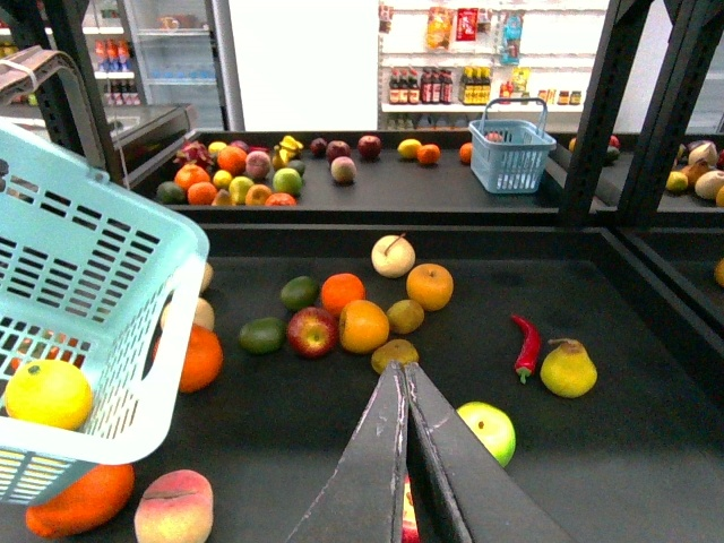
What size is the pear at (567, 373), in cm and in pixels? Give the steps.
Actual size ≈ 8.1 cm
Endpoints: (560, 396), (579, 341)
Size in the image = √((579 − 560)² + (396 − 341)²) = 58 px
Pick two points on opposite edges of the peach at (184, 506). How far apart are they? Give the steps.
Actual size ≈ 7.0 cm
Endpoints: (138, 506), (213, 506)
Size in the image = 213 − 138 = 75 px
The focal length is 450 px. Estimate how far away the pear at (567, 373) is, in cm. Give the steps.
Distance from the camera = focal length × actual size ÷ size in the image = 450 × 8.1 ÷ 58 = 62.8 cm
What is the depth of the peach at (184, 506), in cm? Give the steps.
Distance from the camera = focal length × actual size ÷ size in the image = 450 × 7.0 ÷ 75 = 42.0 cm
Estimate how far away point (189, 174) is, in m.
1.25
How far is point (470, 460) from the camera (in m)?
0.07
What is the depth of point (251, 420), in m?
0.61
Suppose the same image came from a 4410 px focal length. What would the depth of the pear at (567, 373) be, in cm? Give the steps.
Distance from the camera = focal length × actual size ÷ size in the image = 4410 × 8.1 ÷ 58 = 615.9 cm
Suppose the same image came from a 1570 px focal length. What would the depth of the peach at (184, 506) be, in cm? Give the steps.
Distance from the camera = focal length × actual size ÷ size in the image = 1570 × 7.0 ÷ 75 = 146.5 cm
